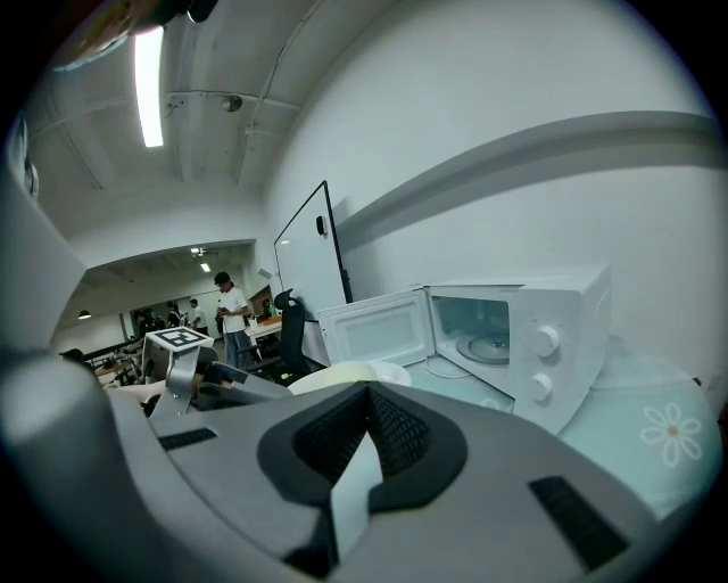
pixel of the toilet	not found
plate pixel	(347, 375)
